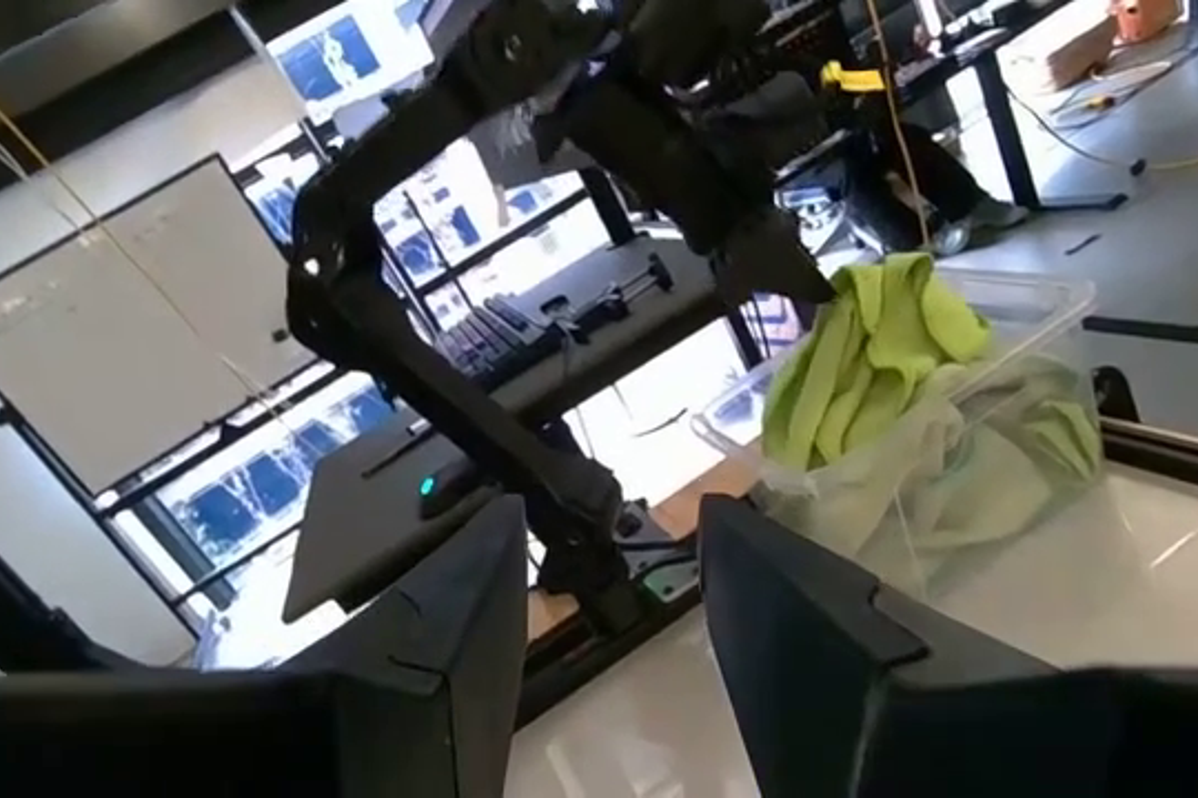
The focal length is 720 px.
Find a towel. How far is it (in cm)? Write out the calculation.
Location: (941, 446)
Edge pixels: (797, 355), (1055, 507)
Size in pixels = √((1055 − 797)² + (507 − 355)²) = 299 px
Physical size ≈ 21.2 cm
Distance = focal length × physical size / size in pixels = 720 × 21.2 / 299 = 51.1 cm
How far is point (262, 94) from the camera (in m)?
3.192
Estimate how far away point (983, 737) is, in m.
0.047
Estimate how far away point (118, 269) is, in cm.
288.3
